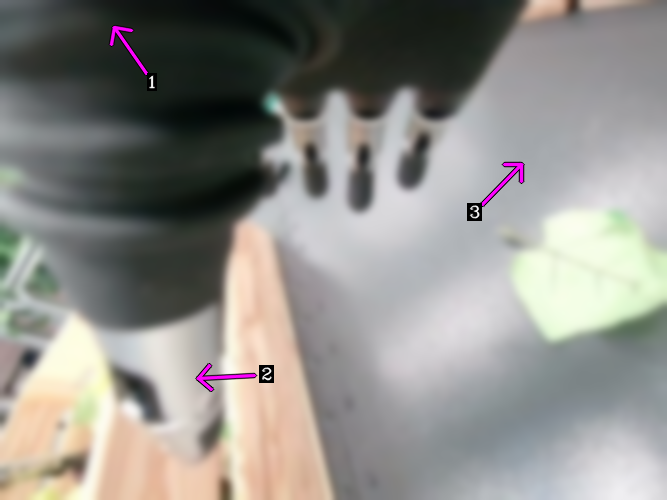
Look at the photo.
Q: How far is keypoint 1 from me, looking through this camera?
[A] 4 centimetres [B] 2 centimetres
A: [A] 4 centimetres
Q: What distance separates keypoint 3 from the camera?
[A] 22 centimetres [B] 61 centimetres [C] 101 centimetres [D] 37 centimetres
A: [A] 22 centimetres
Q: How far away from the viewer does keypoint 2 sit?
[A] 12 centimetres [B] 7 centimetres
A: [B] 7 centimetres
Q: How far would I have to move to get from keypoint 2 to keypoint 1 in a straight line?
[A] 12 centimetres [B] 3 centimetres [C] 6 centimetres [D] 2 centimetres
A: [C] 6 centimetres
